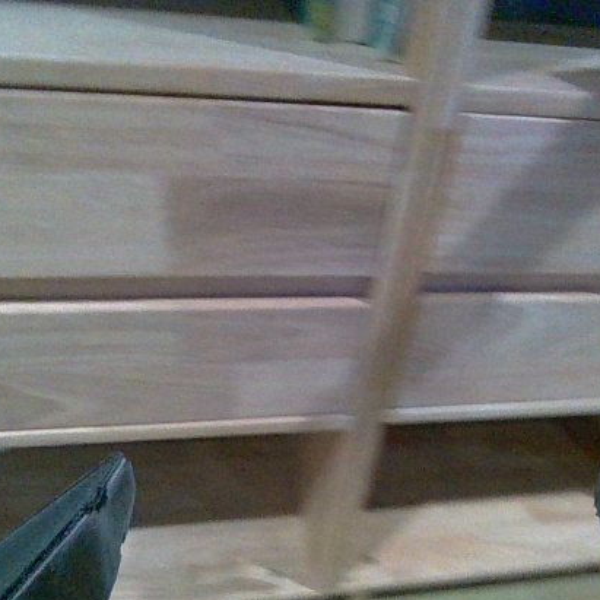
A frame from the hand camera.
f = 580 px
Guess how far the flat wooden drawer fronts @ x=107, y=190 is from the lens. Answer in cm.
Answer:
38.3 centimetres
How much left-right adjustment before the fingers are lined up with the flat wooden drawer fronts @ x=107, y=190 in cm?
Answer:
Left 14.2 centimetres
